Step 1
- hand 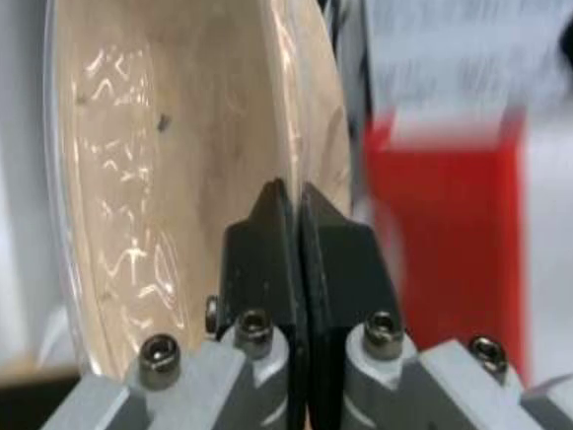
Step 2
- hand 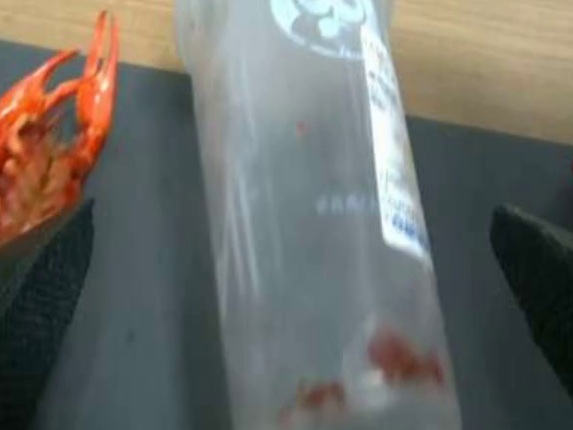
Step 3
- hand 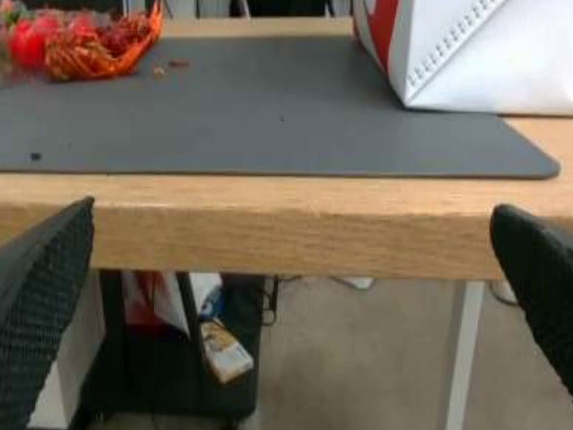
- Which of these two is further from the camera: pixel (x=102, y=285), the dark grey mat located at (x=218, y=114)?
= pixel (x=102, y=285)
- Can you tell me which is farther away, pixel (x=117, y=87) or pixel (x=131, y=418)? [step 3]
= pixel (x=131, y=418)
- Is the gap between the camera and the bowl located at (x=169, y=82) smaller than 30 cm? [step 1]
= Yes
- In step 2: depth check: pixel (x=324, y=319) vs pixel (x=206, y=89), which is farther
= pixel (x=206, y=89)
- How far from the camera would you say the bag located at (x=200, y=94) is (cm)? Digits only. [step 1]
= 19.2
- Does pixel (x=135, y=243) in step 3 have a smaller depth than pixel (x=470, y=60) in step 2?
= Yes
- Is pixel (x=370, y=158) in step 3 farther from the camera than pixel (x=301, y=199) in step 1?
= Yes
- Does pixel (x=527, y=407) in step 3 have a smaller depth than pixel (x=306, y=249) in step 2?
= No
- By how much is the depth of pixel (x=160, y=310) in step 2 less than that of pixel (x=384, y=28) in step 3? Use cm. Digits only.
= 15.0
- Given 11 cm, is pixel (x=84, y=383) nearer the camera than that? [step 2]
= No
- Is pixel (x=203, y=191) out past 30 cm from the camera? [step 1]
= No
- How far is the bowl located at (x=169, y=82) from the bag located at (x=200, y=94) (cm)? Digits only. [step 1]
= 1.5
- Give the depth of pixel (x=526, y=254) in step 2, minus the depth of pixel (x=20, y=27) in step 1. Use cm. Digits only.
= -69.0
